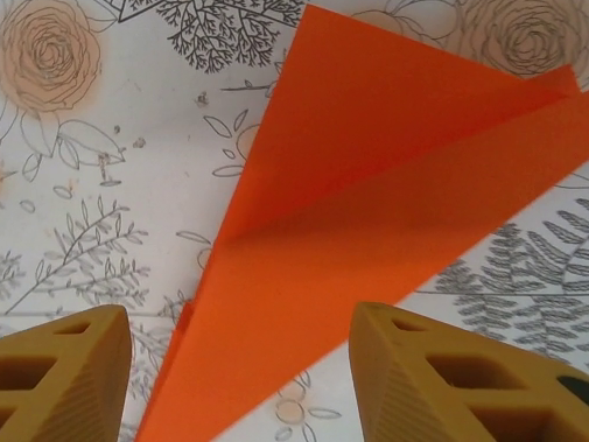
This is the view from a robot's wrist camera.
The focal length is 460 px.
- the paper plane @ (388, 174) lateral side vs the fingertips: Right
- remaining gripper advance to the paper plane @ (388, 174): 43 millimetres
